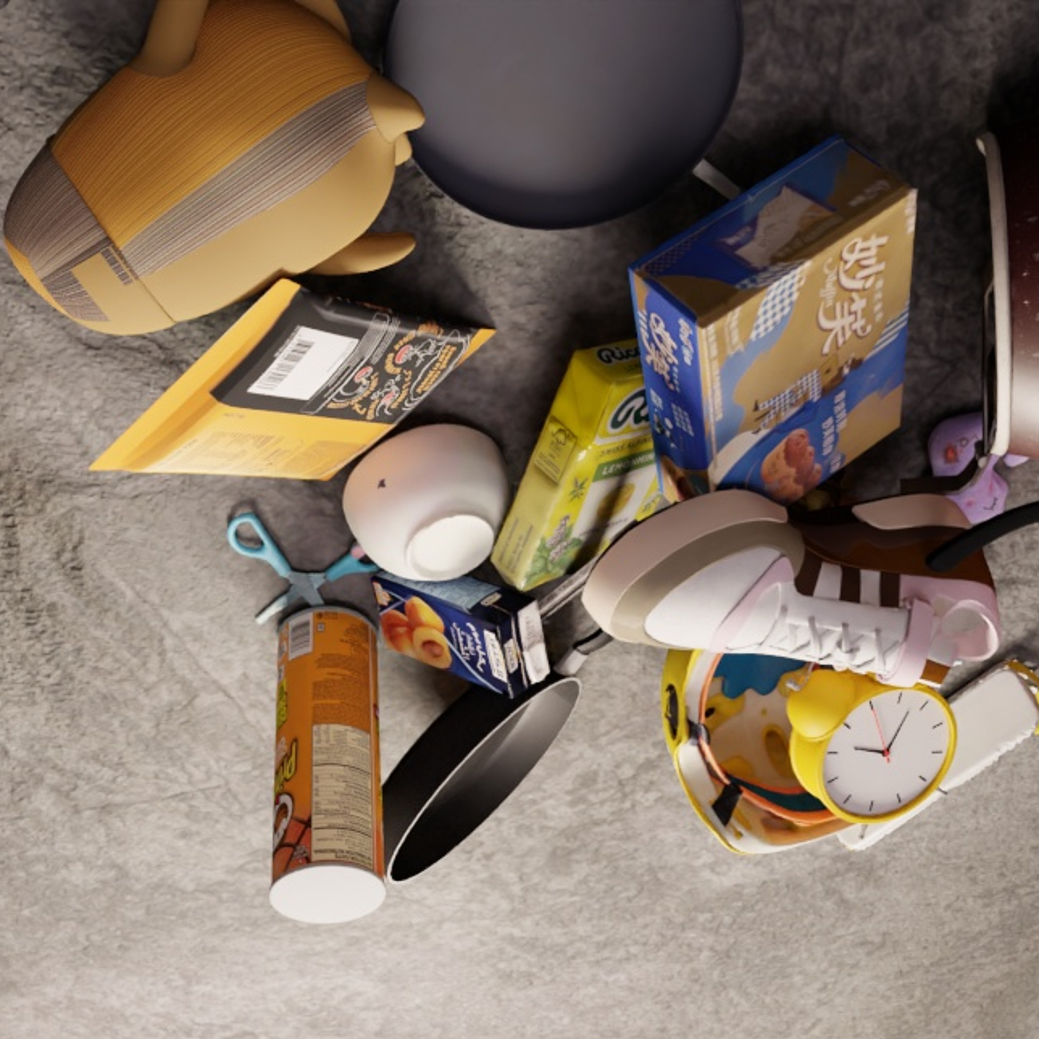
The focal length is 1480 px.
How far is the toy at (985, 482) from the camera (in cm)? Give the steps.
Edge pixels: (929, 435), (1005, 510)
Physical span across the view ≈ 7.6 cm
Span in the image = sqrt((1005 - 929)^2 + (510 - 435)^2) = 107 px
Depth = focal length * physical span / span in the image = 1480 * 7.6 / 107 = 105.1 cm
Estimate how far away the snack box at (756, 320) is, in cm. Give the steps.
Edge pixels: (787, 164), (787, 503)
Physical span across the view ≈ 20.2 cm
Span in the image = 503 - 164 = 339 px
Depth = focal length * physical span / span in the image = 1480 * 20.2 / 339 = 88.2 cm
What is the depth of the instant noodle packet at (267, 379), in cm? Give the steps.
Edge pixels: (91, 468), (493, 331)
Physical span across the view ≈ 25.0 cm
Span in the image = sqrt((493 - 91)^2 + (468 - 331)^2) = 425 px
Depth = focal length * physical span / span in the image = 1480 * 25.0 / 425 = 87.1 cm
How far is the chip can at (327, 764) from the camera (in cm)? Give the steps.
Edge pixels: (327, 606), (327, 924)
Physical span across the view ≈ 22.1 cm
Span in the image = 924 - 606 = 318 px
Depth = focal length * physical span / span in the image = 1480 * 22.1 / 318 = 102.9 cm
